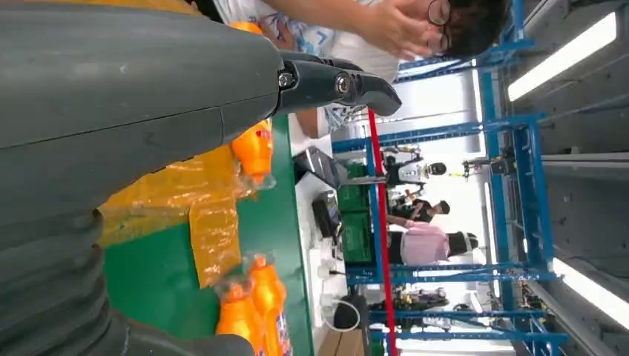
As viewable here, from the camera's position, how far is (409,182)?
396.7cm
